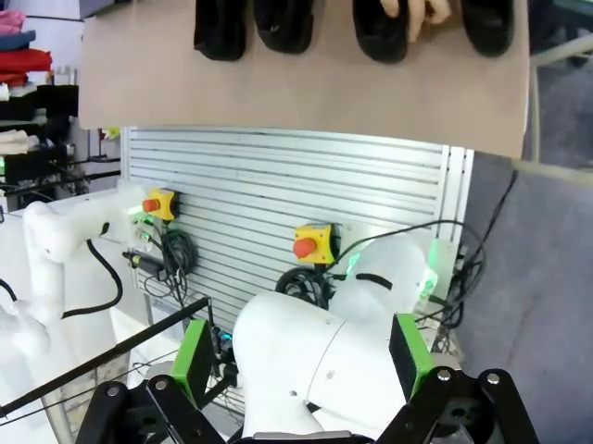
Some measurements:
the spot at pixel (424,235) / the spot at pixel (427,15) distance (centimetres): 40.9
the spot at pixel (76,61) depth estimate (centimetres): 245.7
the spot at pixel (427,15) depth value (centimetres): 39.8
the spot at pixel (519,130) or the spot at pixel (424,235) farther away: spot at pixel (424,235)
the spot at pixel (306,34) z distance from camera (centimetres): 49.6
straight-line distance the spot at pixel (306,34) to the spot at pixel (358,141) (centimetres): 24.6
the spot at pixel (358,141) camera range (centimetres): 66.3
